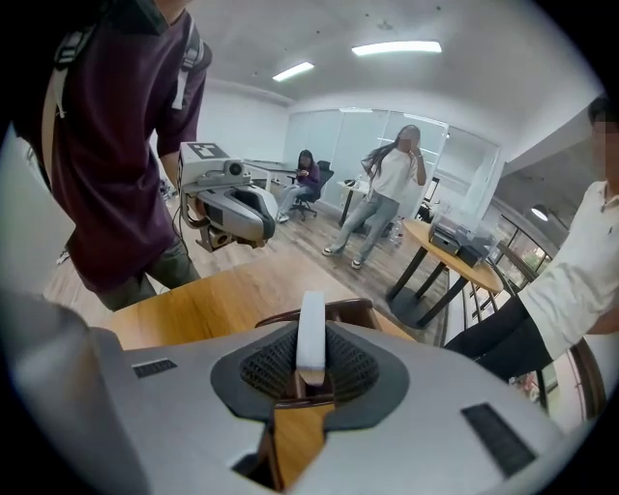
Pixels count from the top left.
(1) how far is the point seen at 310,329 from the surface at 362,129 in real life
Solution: 4.06 m
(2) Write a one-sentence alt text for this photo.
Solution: A fisheye view from a gripper holding a small white object above a wooden table, with several people around an office.
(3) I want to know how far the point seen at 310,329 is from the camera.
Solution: 0.10 m
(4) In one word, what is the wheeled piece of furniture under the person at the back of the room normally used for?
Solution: Sitting
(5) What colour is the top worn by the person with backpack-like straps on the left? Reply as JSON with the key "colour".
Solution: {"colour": "maroon"}
